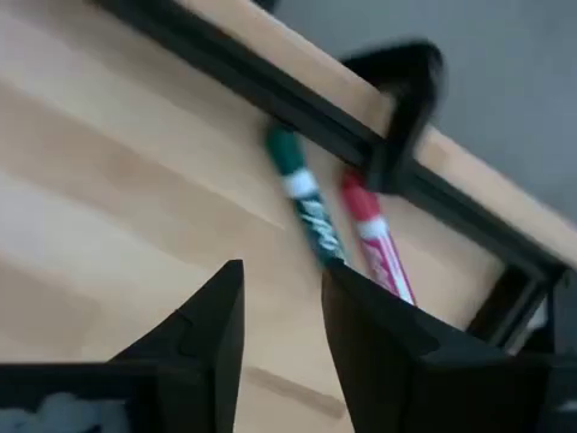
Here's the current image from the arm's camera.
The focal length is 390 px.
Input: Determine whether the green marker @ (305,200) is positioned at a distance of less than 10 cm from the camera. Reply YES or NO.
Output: NO
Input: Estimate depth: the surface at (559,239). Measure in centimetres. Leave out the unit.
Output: 28.5
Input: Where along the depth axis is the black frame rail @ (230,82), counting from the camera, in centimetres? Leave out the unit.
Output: 19.8
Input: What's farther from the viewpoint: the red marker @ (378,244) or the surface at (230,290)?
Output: red marker @ (378,244)
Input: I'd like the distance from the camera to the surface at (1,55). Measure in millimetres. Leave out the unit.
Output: 176
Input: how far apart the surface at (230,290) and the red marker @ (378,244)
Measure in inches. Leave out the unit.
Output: 6.9
